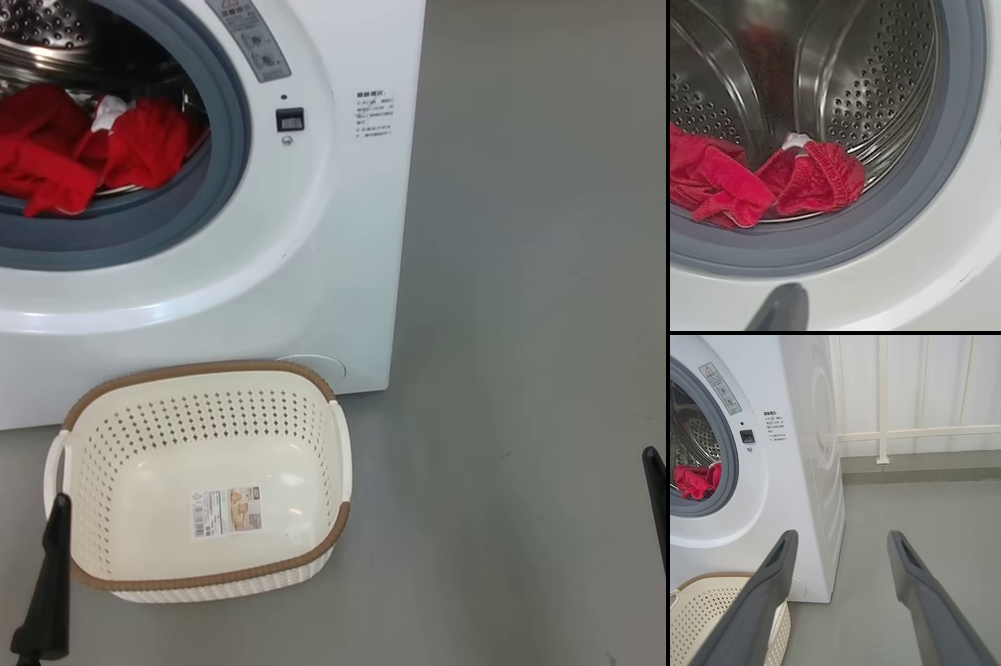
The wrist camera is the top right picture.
Input: quick check: pixel (788, 273) or pixel (721, 27) closer to cam?
Output: Pixel (788, 273)
Input: What's the length of the vector from pixel (862, 275) to pixel (693, 184)?
Output: 0.18 m
Input: If I drew a straight line from pixel (749, 186) to pixel (788, 273), how long would it be?
Output: 0.09 m
Input: what is distance between pixel (786, 326) and pixel (995, 234)
Output: 0.38 m
